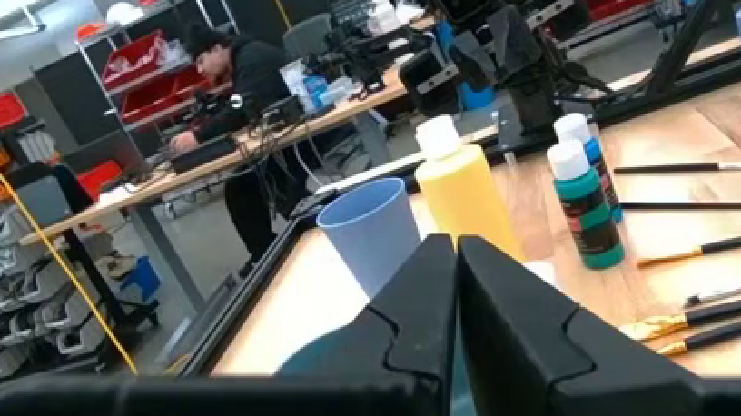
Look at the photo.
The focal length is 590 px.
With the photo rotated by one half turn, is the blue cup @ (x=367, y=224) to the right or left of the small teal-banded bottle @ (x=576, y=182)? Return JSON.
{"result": "right"}
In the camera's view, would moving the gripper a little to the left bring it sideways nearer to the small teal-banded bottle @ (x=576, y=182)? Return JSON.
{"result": "no"}
